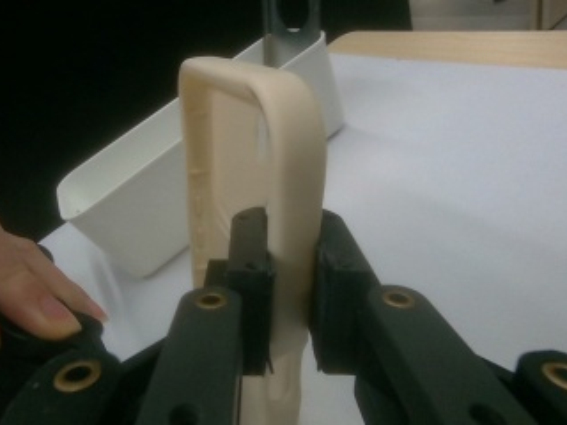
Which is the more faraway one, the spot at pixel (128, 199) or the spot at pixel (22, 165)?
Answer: The spot at pixel (22, 165) is further away.
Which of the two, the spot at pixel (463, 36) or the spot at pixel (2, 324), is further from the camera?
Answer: The spot at pixel (463, 36) is the farther one.
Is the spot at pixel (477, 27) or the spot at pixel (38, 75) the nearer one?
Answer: That would be the spot at pixel (38, 75).
